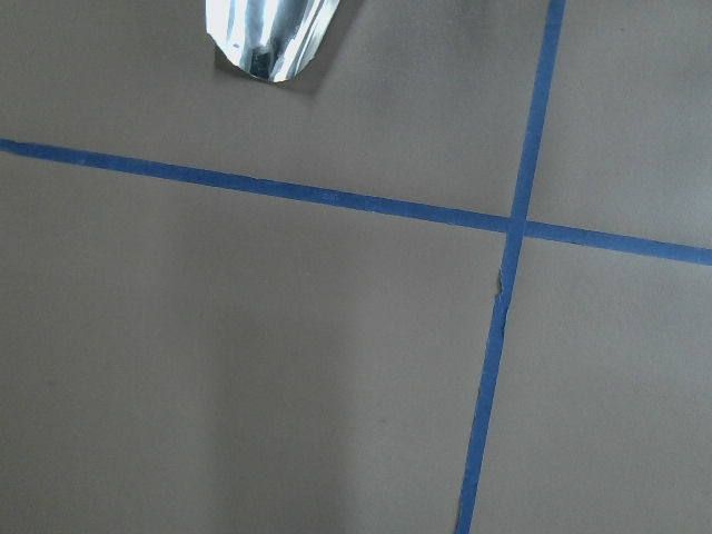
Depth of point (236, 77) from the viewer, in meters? 0.333
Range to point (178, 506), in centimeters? 34.5
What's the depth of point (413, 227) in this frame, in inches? 13.0
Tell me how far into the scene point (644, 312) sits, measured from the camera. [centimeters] 32.3
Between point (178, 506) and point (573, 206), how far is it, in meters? 0.325
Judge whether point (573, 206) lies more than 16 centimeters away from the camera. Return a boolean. true
